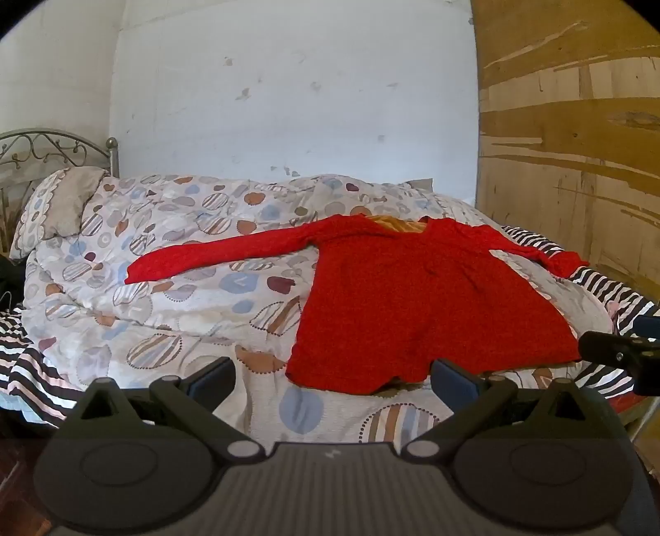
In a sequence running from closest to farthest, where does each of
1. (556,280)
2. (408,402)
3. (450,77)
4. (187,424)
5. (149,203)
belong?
(187,424) → (408,402) → (556,280) → (149,203) → (450,77)

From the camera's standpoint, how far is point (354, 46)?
1314 millimetres

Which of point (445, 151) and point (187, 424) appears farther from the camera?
point (445, 151)

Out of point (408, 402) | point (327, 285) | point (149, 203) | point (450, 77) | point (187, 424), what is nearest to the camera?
point (187, 424)

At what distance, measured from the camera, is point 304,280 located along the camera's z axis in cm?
47.7

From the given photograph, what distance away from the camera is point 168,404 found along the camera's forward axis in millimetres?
72

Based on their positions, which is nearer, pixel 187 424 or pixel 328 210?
pixel 187 424

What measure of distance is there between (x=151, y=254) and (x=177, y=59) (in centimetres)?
157.8

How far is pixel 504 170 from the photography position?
1.294 meters

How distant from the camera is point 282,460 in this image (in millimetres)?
55

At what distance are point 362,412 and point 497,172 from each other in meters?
1.537

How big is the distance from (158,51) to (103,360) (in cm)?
196.6

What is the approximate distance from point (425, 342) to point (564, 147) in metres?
1.093

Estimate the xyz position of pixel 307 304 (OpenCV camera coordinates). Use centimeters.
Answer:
(-3.4, 2.5, 39.8)

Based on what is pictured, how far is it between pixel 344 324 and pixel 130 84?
2.082 metres

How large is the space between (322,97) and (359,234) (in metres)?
1.214

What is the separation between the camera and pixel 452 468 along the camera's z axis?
51mm

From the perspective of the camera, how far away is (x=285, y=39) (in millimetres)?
1285

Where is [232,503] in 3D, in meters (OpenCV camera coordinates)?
(-0.018, 0.038, 0.042)

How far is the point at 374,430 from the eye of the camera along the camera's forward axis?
260 mm

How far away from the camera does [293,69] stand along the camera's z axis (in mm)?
1363

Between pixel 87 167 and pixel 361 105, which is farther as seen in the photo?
pixel 361 105

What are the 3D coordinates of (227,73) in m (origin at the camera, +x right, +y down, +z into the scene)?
(-0.598, -1.195, 1.350)
